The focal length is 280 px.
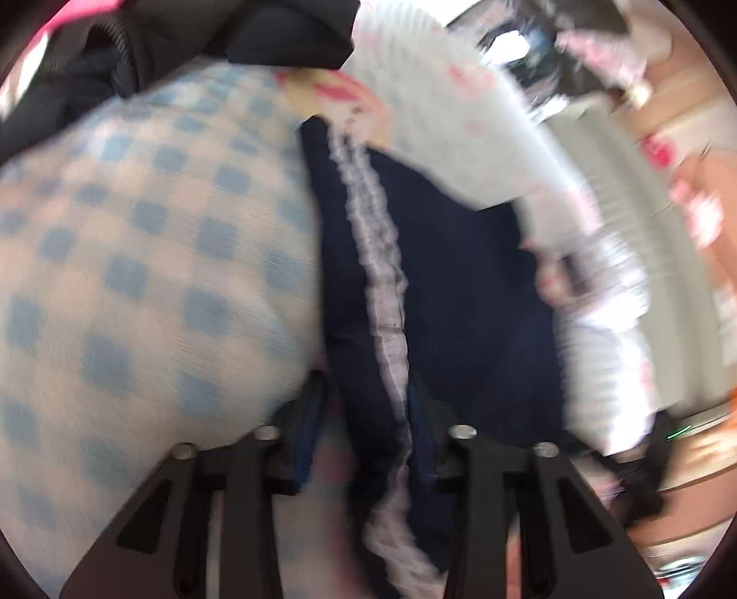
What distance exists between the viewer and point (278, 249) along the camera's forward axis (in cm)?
11.4

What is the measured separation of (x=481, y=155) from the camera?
36.3cm

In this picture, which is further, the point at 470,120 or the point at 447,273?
the point at 470,120

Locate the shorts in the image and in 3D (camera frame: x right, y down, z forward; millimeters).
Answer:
[460,286], at (62, -12, 171)

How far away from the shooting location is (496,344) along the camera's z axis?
0.178 meters

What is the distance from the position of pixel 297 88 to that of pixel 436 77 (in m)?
0.444

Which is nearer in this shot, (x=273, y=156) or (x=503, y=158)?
(x=273, y=156)

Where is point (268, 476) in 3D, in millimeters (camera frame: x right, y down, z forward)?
(-25, 45, 62)

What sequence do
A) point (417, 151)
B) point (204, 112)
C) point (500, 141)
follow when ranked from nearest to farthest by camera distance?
point (204, 112) → point (417, 151) → point (500, 141)

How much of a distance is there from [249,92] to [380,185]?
0.111 m

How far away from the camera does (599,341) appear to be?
41.1 cm

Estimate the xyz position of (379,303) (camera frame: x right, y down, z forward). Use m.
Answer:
(0.007, -0.001, 0.123)

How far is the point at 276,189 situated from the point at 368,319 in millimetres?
76

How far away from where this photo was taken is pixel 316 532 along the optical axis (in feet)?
0.278

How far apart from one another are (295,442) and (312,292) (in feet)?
0.205

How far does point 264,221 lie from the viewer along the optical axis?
0.115 metres

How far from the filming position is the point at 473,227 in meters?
0.207

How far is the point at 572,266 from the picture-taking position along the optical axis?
41.3 cm
